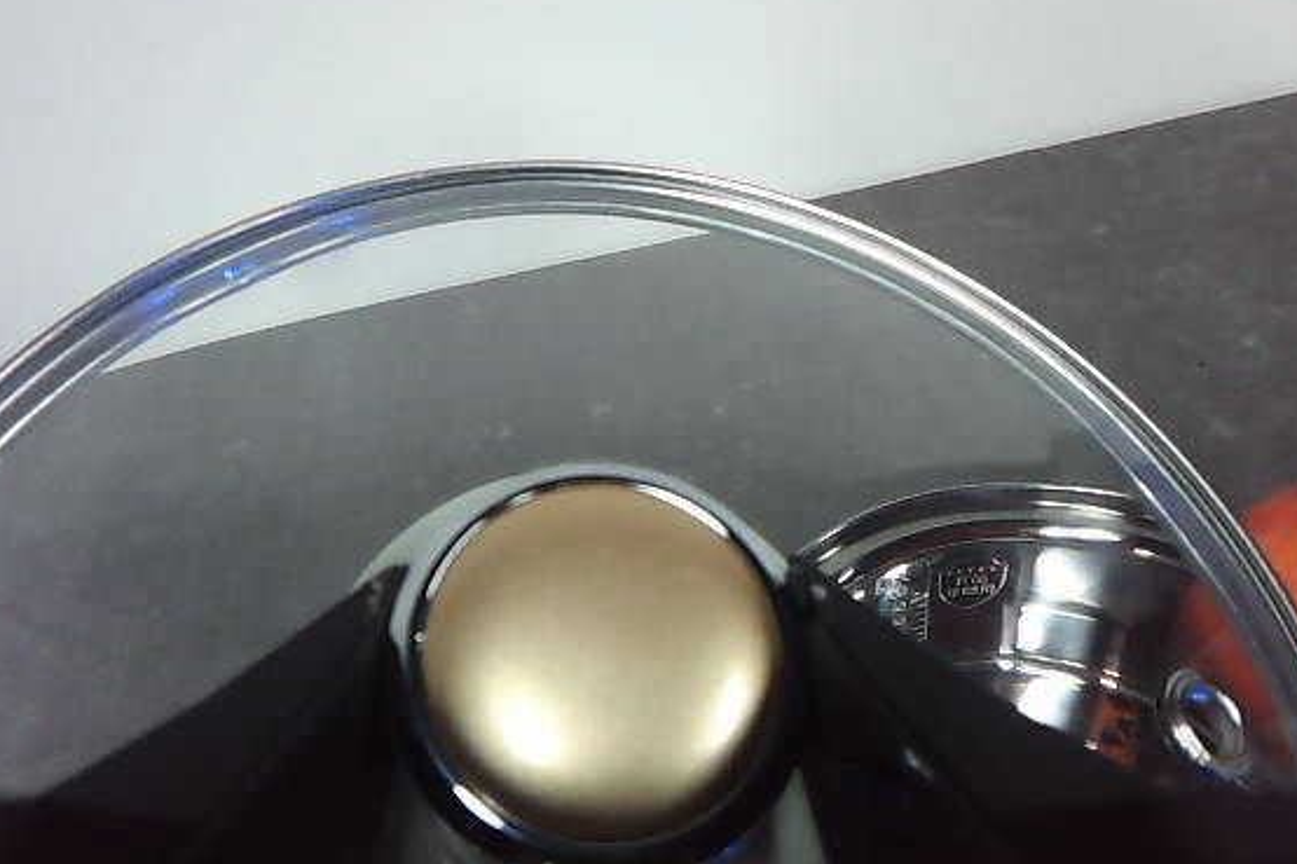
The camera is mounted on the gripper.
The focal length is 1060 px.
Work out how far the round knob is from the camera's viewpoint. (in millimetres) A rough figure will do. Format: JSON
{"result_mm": 101}
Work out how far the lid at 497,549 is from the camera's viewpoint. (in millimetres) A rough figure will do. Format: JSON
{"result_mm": 107}
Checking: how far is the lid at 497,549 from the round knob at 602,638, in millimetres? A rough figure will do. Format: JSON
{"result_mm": 14}
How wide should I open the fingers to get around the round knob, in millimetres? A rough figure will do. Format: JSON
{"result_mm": 35}
